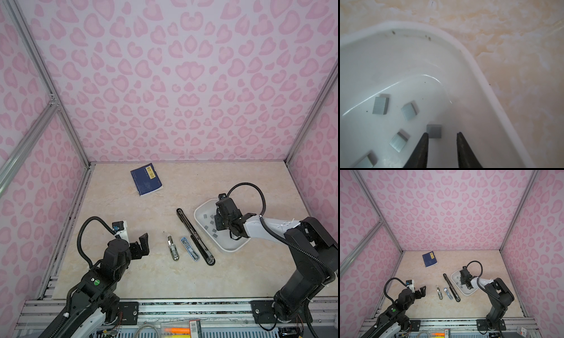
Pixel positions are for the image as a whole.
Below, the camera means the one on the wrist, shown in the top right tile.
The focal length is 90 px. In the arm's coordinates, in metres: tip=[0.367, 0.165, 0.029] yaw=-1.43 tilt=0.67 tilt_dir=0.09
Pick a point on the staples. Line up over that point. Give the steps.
Staples: at (380, 105)
Going straight down, the gripper lands at: (440, 133)
Gap right in the picture ≈ -0.069 m
Gap up in the picture ≈ 0.029 m
Picture right, in the arm's axes = (cos(yaw), sin(yaw)) = (cos(-1.43), sin(-1.43)) = (0.140, -0.990)
Picture up, in the arm's axes = (-sin(yaw), cos(yaw)) = (0.990, 0.140)
Move = gap right × picture right + gap up × picture up = -0.069 × (0.140, -0.990) + 0.029 × (0.990, 0.140) = (0.019, 0.072) m
Goal = tip + move = (0.367, 0.165) + (0.019, 0.072) = (0.386, 0.237) m
Length of the move = √(0.019² + 0.072²) = 0.074 m
Lined up before moving (within 0.02 m)? 0.074 ≥ 0.02, so no
